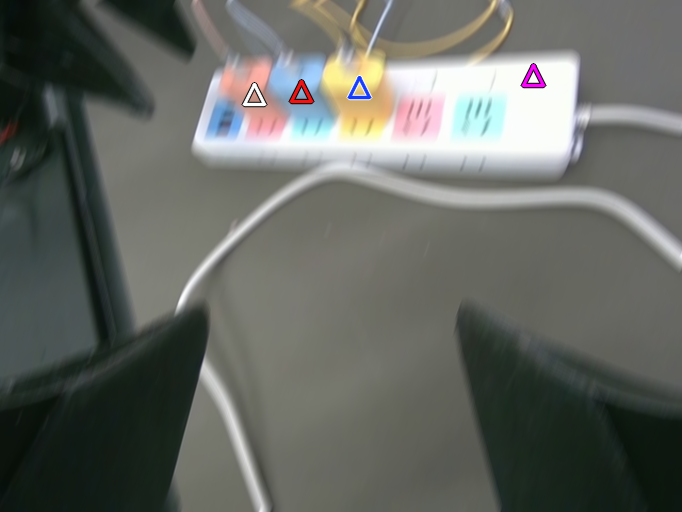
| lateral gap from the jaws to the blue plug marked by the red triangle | 2.3 cm to the left |
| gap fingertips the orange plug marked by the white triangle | 22.0 cm |
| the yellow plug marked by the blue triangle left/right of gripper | right |
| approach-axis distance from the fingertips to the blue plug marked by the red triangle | 19.7 cm |
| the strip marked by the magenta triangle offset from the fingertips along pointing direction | 19.8 cm |
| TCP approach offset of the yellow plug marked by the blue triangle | 18.4 cm |
